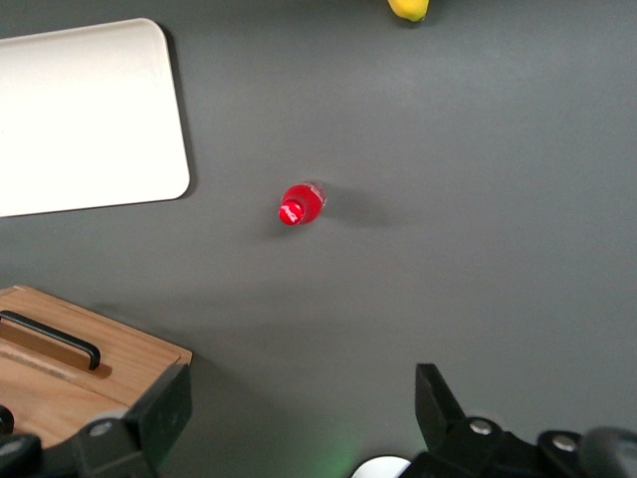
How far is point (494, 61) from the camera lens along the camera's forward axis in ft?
1.788

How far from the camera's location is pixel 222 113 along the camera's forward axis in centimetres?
59.0

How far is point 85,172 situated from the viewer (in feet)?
2.054

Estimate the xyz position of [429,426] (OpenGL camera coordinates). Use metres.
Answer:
(0.033, -0.058, -0.118)

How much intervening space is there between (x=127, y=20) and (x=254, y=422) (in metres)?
0.703

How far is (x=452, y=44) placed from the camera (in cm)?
54.4

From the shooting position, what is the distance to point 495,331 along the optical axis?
0.632 meters

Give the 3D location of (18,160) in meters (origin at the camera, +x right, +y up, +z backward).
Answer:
(-0.506, 0.131, -0.630)

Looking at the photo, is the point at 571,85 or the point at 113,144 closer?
the point at 571,85

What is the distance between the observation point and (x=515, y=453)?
9.2cm

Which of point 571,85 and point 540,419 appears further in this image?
point 540,419

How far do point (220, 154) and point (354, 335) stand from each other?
370 mm

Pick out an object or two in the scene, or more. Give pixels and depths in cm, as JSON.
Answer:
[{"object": "cabinet", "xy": [130, 358], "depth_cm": 61.1}]

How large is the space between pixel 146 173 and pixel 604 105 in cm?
70.0

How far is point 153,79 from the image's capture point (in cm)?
58.6

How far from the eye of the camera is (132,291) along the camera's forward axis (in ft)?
2.193

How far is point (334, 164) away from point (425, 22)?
238 mm

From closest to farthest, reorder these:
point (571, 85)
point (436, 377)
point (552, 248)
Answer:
point (436, 377)
point (571, 85)
point (552, 248)
